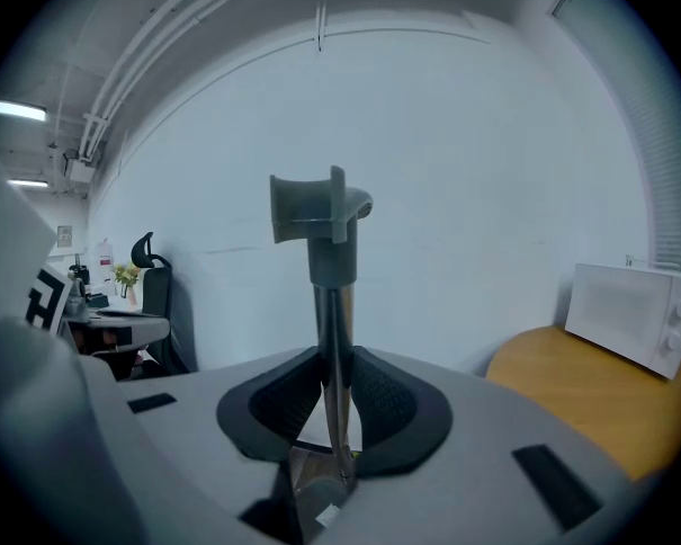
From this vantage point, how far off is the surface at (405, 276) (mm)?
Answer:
Roughly 467 mm from the viewpoint.
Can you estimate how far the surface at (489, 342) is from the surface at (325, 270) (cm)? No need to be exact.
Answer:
The distance is about 66 cm.
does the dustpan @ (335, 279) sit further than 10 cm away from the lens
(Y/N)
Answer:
N
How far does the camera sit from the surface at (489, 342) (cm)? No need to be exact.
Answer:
It's roughly 44 cm from the lens.
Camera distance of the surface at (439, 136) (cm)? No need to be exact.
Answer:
The camera is 39 cm from the surface at (439, 136).
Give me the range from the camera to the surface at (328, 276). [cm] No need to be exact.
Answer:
It's about 8 cm away.
